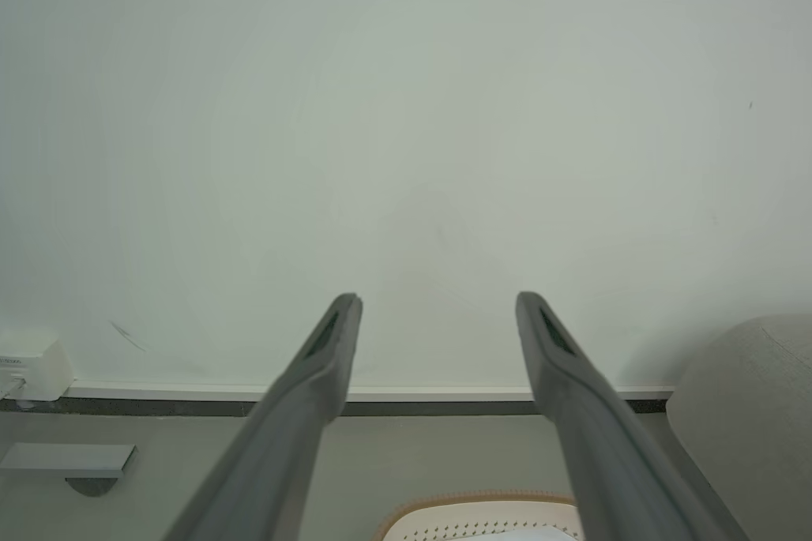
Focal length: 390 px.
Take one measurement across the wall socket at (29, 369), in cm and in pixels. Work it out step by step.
True size: about 11.5 cm
Opposite edges: (11, 332), (45, 400)
Size in the image = sqrt((45 - 11)^2 + (400 - 332)^2) = 76 px
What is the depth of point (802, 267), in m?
0.668
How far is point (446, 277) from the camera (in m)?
0.603
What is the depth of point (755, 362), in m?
0.517
